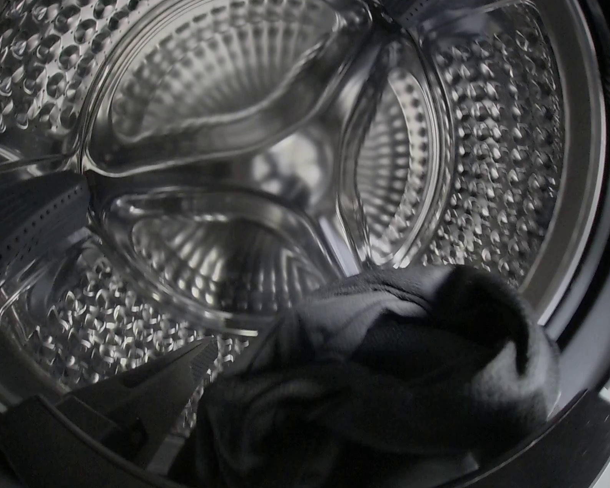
<question>Estimate the distance between the camera and the spot at pixel (239, 184). Tell me briefly.</question>
<answer>It's about 211 mm away.</answer>
<question>How far back from the lens is the spot at pixel (229, 166)? Tell me briefly.</question>
<answer>198 mm, roughly.</answer>
<question>what is distance of the spot at pixel (235, 207) to the camera
Tell me briefly.</question>
<answer>Somewhere near 224 mm.</answer>
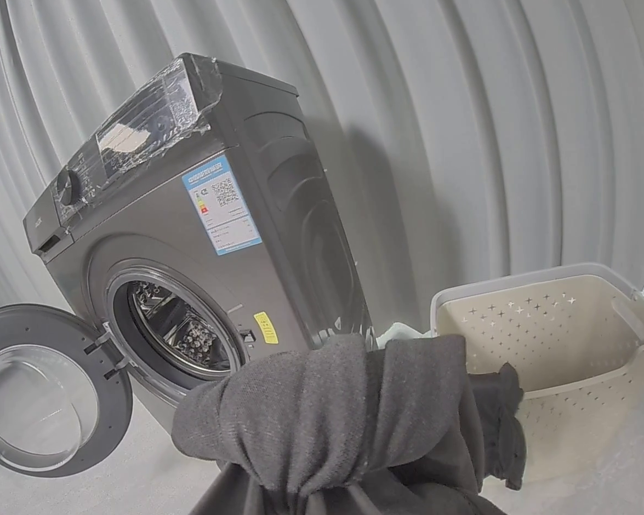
<question>Estimate the distance between the camera and the spot at pixel (201, 280). Tell me briefly.</question>
<answer>It's about 391 mm away.</answer>
<question>How far back from the lens is the spot at pixel (300, 298)? Tell me briefly.</question>
<answer>379 mm, roughly.</answer>
<question>what is distance of the spot at pixel (159, 342) to the camera
Tell me briefly.</question>
<answer>Somewhere near 610 mm.</answer>
